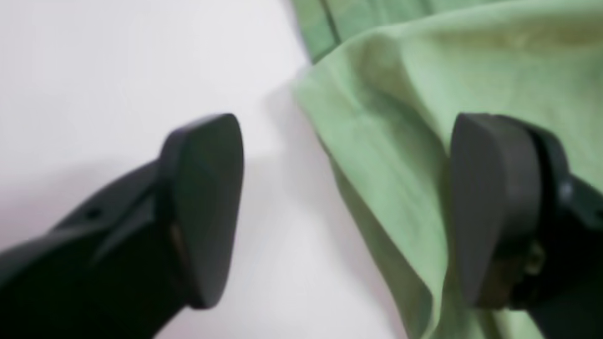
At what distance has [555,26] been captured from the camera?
139mm

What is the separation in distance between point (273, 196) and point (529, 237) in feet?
0.432

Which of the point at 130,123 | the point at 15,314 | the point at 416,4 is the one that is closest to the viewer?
the point at 15,314

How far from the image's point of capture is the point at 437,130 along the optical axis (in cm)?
15.2

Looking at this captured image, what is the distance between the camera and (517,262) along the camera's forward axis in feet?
0.257

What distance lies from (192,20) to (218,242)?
0.123 meters

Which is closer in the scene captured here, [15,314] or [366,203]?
[15,314]

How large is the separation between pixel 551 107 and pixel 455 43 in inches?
1.56

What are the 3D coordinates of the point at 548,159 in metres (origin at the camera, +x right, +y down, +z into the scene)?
(0.044, -0.002, 0.075)

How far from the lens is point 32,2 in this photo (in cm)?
22.6

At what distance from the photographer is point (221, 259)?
10.6cm

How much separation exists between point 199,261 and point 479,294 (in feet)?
0.182

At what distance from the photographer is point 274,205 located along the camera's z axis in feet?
0.647

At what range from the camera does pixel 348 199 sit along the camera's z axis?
0.600ft

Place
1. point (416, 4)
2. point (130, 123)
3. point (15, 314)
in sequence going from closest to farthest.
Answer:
point (15, 314)
point (416, 4)
point (130, 123)

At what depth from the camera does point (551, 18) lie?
0.453ft

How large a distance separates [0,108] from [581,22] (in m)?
0.265

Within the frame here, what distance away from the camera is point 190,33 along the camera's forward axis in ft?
0.645

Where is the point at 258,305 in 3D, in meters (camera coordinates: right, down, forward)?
(-0.019, 0.062, 0.210)

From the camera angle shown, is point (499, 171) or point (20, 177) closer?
point (499, 171)

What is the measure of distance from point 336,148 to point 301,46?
4.4 centimetres

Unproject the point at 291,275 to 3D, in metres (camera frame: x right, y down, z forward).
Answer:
(-0.003, 0.047, 0.201)

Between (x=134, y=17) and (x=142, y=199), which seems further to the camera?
(x=134, y=17)
